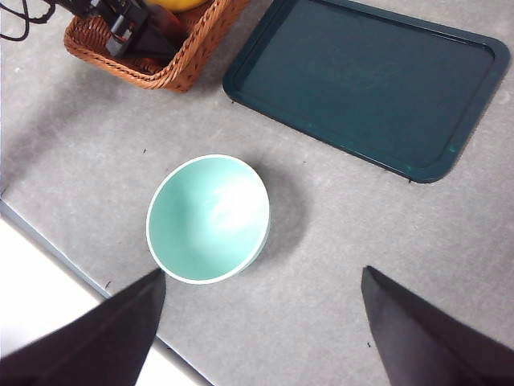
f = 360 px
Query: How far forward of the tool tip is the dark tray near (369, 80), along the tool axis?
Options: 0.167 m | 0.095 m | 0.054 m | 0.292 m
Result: 0.292 m
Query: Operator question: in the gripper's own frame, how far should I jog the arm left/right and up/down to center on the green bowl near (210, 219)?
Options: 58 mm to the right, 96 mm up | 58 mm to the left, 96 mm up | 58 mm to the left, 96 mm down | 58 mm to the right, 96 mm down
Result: 58 mm to the left, 96 mm down
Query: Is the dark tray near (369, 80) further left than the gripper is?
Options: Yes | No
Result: No
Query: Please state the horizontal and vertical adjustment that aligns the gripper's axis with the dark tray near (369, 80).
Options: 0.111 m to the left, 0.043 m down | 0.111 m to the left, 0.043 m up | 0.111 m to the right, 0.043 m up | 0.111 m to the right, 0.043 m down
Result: 0.111 m to the right, 0.043 m up
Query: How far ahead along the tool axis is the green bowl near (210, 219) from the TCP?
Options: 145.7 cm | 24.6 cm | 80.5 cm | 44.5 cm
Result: 24.6 cm
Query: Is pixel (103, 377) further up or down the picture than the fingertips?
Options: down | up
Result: down
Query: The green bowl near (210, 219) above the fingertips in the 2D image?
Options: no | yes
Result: yes
